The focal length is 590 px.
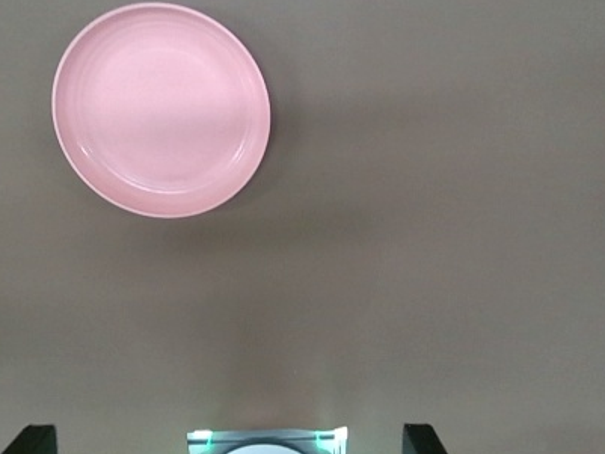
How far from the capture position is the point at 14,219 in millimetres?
582

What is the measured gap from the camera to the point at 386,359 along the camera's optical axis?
678 millimetres

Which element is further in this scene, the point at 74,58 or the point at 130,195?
the point at 130,195

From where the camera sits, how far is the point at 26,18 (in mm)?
505

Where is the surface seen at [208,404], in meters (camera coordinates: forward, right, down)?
(0.691, -0.112, 0.211)

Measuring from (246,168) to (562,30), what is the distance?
1.034 ft

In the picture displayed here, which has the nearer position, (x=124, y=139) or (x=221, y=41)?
(x=221, y=41)

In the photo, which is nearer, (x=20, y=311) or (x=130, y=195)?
(x=130, y=195)

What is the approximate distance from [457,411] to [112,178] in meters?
0.48

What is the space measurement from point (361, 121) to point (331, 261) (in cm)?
15.2

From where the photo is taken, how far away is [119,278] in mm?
617

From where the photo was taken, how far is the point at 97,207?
58.3cm

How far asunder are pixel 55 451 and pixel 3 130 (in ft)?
1.57

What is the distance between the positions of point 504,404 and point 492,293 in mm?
159

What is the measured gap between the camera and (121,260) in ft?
2.00

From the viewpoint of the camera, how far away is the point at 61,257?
23.71 inches

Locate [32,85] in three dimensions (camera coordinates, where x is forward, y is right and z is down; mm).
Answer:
(529, -253, -133)

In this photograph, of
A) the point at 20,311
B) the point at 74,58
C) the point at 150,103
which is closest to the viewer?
the point at 74,58

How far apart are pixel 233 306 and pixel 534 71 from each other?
0.38 metres

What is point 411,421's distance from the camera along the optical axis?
0.72 m

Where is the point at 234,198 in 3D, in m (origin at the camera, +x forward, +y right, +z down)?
(0.588, -0.069, -0.029)

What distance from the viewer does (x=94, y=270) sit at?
2.006 feet

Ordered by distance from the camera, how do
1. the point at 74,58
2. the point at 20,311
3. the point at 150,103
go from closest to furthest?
the point at 74,58 → the point at 150,103 → the point at 20,311
